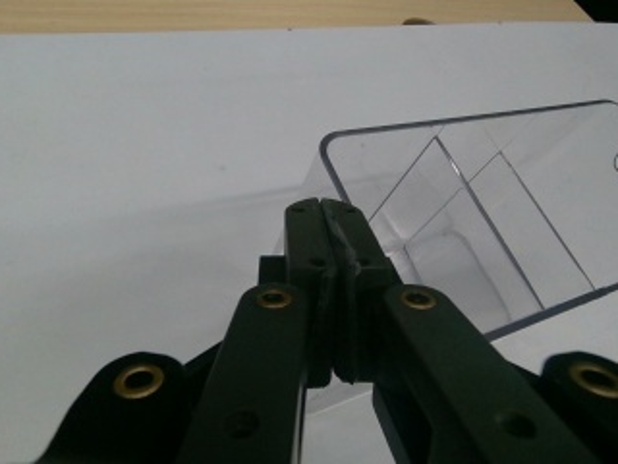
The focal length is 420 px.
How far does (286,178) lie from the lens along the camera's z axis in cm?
22.7

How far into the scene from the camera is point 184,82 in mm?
241

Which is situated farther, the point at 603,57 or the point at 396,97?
the point at 603,57

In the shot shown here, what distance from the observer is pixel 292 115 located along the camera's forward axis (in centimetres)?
25.1

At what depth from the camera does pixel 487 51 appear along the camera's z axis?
346mm

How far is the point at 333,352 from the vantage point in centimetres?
8.8

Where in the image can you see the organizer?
[503,203]

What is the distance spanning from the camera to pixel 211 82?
24.7cm

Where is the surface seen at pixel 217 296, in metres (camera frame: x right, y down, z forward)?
(-0.041, 0.029, 0.185)

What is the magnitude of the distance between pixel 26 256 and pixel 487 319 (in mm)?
219

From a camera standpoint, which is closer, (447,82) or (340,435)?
(340,435)

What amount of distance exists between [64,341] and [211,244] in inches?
2.83

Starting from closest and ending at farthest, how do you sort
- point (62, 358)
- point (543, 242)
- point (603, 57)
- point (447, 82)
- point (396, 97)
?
point (62, 358)
point (543, 242)
point (396, 97)
point (447, 82)
point (603, 57)

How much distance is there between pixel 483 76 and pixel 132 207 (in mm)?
276

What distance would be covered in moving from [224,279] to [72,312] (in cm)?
6.3

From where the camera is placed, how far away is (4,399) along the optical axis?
145 mm

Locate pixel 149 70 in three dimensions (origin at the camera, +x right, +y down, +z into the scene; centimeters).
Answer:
(-9.2, -9.3, 23.8)

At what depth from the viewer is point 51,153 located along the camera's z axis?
195mm
